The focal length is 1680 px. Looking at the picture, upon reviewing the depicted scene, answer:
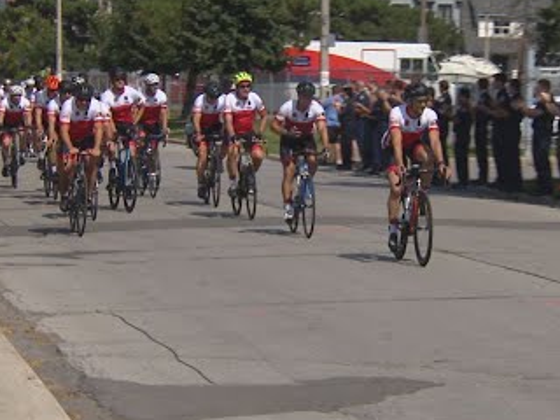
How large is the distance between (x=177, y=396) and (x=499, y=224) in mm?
13093

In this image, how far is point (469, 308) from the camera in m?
14.4

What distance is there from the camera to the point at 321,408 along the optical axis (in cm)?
1025

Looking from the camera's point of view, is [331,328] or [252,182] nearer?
[331,328]

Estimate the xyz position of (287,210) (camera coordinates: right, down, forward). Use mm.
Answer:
(98, 11, 20801)

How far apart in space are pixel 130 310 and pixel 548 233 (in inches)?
347

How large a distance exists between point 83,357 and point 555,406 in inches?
146

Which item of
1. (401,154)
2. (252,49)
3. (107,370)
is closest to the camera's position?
(107,370)

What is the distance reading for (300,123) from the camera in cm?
2040

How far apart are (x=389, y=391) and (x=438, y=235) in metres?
10.6

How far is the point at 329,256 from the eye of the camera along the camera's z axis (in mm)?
18432

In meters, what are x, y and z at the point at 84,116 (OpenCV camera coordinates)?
(-2.52, -1.21, 21.69)

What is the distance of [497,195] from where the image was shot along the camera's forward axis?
2986cm

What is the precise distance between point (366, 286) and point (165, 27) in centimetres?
5353

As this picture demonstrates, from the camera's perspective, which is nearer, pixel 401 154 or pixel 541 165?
pixel 401 154

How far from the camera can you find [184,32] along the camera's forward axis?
6478 cm

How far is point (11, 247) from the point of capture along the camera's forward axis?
19868 mm

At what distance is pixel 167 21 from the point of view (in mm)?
68527

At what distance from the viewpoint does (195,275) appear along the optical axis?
16758 millimetres

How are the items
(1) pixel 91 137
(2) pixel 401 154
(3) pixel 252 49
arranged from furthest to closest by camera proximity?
(3) pixel 252 49 → (1) pixel 91 137 → (2) pixel 401 154

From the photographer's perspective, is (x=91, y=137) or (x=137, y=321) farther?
(x=91, y=137)

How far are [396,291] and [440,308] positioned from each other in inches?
45.4

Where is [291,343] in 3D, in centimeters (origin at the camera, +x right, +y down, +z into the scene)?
(9, 100, 1261)
